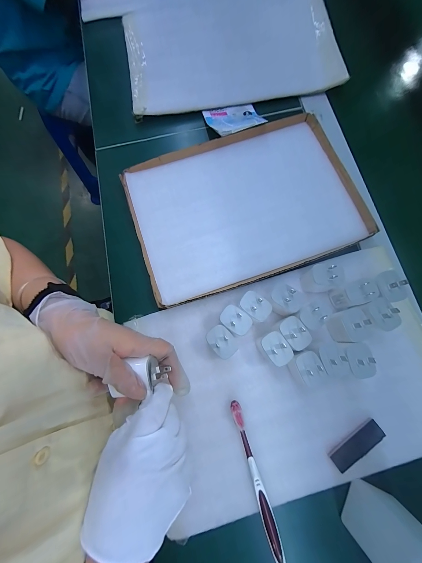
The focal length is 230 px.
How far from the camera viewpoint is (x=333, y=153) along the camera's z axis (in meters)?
0.392

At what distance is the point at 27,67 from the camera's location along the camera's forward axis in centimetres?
66.9

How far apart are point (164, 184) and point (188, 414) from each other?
1.168ft

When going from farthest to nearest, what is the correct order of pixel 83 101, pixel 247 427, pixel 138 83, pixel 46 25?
pixel 83 101 → pixel 46 25 → pixel 138 83 → pixel 247 427

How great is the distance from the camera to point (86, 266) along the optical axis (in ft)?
3.892

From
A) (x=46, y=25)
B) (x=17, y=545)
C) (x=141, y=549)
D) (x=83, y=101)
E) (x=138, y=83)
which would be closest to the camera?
(x=17, y=545)

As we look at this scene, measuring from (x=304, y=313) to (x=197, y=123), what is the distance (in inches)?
15.86

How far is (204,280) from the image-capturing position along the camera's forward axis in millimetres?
355

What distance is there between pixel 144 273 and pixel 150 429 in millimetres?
239

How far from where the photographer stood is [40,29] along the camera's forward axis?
0.601 meters

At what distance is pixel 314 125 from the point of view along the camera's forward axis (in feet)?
1.352

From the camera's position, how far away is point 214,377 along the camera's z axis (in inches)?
12.76

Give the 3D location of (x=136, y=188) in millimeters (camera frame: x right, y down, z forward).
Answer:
(-125, -157, 392)

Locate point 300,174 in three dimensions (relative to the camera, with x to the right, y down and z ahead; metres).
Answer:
(0.155, -0.186, 0.403)

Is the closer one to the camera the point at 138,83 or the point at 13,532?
the point at 13,532

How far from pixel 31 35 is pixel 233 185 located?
0.732 meters

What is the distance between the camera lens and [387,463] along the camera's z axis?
28.6cm

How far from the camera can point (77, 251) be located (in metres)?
1.215

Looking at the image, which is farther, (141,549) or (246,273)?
(246,273)

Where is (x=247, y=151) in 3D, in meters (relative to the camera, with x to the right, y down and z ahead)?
(0.064, -0.229, 0.410)

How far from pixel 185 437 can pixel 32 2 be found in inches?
37.20

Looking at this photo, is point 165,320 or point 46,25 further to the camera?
point 46,25

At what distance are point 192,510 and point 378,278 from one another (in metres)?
0.372
